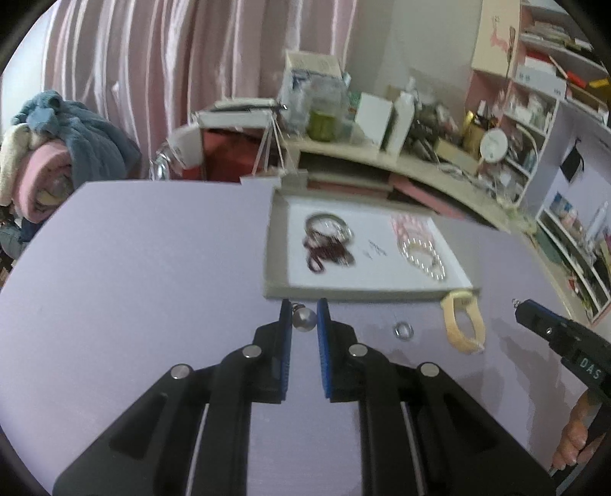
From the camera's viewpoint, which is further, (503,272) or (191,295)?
(503,272)

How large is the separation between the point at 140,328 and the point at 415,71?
1.252m

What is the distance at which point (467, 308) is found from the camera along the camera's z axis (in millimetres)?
243

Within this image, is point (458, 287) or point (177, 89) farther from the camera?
point (177, 89)

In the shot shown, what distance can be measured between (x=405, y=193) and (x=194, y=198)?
67.7 cm

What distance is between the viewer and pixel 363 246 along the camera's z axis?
1.051ft

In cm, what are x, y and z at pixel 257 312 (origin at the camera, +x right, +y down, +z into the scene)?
(-4.6, 6.2, 22.3)

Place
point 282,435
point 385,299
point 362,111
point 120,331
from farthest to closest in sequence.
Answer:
point 362,111 > point 385,299 > point 120,331 > point 282,435

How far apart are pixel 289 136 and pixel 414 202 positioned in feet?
1.582

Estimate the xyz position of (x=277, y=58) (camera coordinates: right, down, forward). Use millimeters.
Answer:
(-110, -769, 710)

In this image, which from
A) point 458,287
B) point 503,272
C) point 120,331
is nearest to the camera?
point 120,331

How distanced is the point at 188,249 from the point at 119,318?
12.2 centimetres

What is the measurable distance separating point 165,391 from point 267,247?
222 millimetres

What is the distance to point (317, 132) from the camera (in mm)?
652

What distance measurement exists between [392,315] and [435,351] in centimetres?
6.8

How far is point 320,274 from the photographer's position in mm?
271

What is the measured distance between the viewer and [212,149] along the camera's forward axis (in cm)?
61.2

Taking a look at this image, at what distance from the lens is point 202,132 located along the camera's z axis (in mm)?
540

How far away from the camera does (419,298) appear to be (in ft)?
0.831

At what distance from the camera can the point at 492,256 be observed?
372 mm

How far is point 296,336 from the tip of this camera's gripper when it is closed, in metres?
0.093

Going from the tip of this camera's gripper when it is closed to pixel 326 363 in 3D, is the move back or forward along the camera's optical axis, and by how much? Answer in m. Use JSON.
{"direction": "back", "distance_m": 0.060}

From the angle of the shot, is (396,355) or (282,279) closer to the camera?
(396,355)

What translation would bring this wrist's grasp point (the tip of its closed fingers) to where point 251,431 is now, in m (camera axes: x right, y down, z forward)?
(-0.041, 0.108, 0.008)

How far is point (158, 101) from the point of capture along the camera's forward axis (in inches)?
27.45

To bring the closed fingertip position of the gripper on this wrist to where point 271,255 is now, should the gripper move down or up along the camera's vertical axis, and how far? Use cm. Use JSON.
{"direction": "up", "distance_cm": 2.7}

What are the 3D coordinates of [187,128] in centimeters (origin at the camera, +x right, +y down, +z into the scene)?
(-30.5, -31.5, 49.8)
